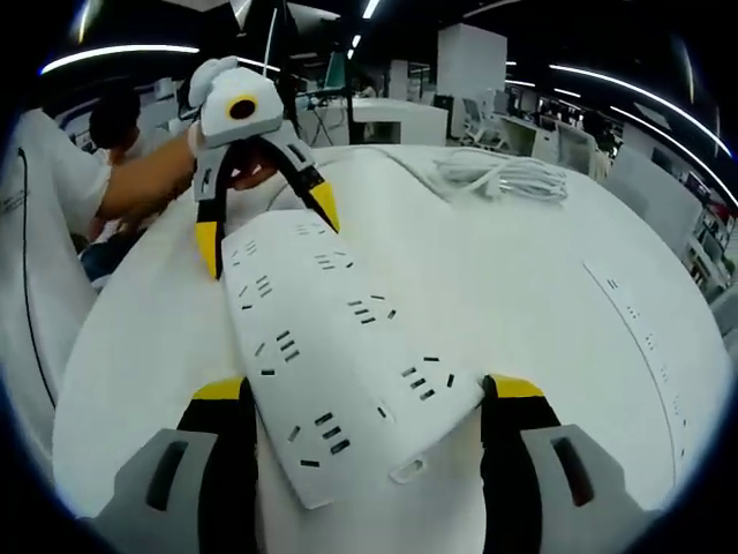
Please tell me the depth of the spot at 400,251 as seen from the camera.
8.0 inches
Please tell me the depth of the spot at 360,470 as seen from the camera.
2.7 inches
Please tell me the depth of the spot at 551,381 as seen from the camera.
4.3 inches
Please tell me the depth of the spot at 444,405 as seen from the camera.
3.4 inches
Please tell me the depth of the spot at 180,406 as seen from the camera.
3.9 inches
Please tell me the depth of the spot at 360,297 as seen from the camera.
5.3 inches
